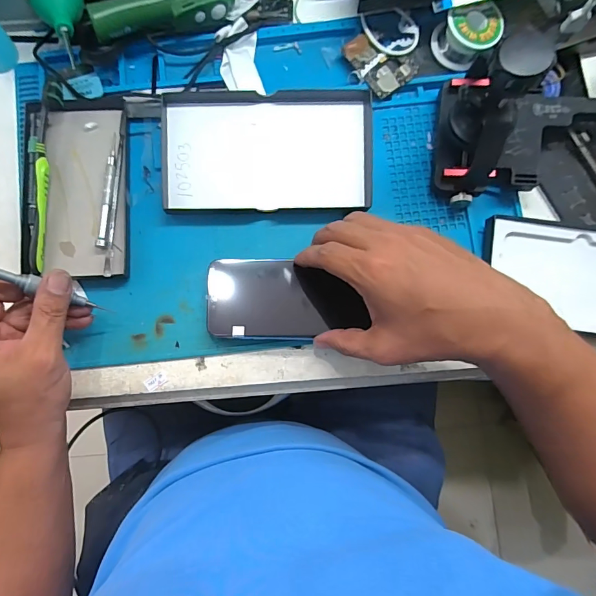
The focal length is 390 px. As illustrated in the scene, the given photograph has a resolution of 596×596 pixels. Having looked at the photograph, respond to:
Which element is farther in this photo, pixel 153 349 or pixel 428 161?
pixel 428 161

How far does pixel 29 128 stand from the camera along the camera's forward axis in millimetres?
349

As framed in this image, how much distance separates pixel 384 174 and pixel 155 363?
0.288 meters

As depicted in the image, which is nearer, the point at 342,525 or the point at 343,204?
the point at 342,525

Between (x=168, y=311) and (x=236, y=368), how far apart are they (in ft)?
0.279

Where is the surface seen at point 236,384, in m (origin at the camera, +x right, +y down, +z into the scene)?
(-0.060, 0.082, 0.350)

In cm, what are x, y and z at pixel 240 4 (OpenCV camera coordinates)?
(-6.1, -28.5, 40.0)

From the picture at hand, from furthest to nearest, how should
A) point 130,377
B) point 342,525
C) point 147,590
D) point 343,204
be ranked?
1. point 343,204
2. point 130,377
3. point 342,525
4. point 147,590

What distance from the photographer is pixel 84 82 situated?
0.371 metres

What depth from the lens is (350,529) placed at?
24.7cm

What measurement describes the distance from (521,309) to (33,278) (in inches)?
13.69

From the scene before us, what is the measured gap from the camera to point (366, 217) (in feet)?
1.025

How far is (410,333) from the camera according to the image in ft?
0.914

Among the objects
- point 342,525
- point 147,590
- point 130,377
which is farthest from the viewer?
point 130,377

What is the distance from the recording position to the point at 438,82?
1.389 ft

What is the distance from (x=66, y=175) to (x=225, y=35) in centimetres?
20.7

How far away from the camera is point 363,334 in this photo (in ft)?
0.999

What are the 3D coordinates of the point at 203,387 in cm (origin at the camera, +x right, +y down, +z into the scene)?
(-9.1, 8.5, 34.7)

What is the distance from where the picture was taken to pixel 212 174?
38.0 centimetres

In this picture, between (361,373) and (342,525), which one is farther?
(361,373)

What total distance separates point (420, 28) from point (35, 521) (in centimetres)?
57.3

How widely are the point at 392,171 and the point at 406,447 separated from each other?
324 mm

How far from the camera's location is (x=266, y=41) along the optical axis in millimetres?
416
